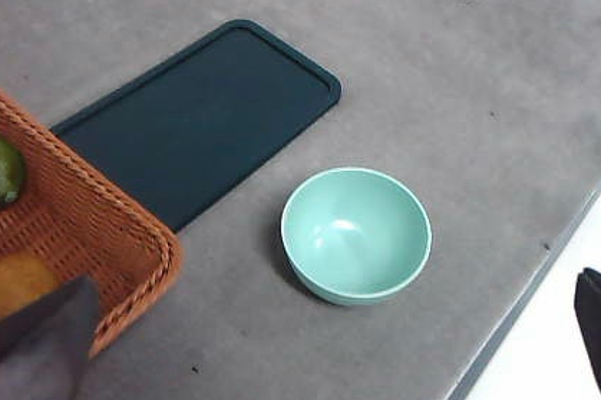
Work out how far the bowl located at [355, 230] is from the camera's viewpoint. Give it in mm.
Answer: 567 millimeters
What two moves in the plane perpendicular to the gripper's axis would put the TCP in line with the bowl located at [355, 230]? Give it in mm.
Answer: right by 13 millimeters and down by 206 millimeters
